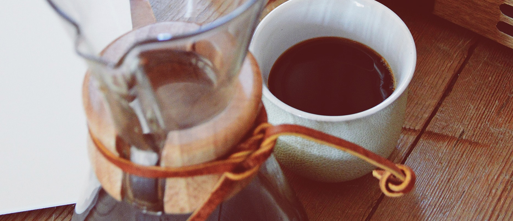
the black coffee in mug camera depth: 388 mm
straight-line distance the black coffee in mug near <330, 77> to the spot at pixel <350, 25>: 32 mm
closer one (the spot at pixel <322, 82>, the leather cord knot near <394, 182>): the leather cord knot near <394, 182>
